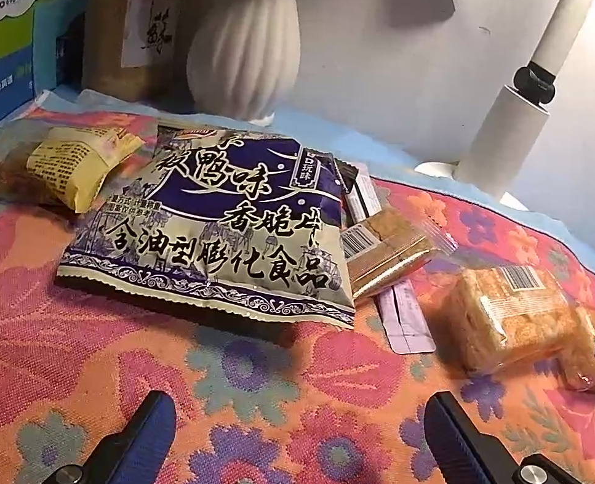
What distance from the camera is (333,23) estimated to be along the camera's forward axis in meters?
0.315

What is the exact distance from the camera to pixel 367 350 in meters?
0.160

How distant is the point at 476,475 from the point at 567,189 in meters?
0.398

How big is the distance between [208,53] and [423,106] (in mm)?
207

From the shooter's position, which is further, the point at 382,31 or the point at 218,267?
the point at 382,31

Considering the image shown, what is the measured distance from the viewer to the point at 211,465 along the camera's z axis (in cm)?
10.5

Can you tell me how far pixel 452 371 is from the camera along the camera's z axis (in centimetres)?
16.3

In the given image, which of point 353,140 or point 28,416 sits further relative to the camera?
point 353,140

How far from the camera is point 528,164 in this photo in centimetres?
34.5

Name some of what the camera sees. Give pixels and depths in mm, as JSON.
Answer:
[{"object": "brown pen holder", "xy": [132, 39], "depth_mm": 278}, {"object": "brown bar", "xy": [385, 247], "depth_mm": 185}, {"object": "white ribbed vase", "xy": [248, 44], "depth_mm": 255}, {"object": "small yellow packet", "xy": [65, 164], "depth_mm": 161}, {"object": "pink strip", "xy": [407, 319], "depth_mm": 178}, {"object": "big blue-and-cream chip bag", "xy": [218, 224], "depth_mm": 147}]

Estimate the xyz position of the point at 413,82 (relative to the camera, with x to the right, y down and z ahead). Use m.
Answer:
(0.111, -0.157, 0.334)

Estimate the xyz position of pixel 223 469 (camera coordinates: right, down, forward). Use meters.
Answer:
(-0.025, 0.073, 0.106)

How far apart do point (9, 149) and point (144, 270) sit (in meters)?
0.167

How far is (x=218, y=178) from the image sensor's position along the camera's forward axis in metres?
0.155

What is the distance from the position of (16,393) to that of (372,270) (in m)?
0.159

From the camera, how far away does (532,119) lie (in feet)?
0.816

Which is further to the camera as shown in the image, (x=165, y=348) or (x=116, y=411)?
(x=165, y=348)

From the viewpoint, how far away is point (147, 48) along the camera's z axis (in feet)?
0.963
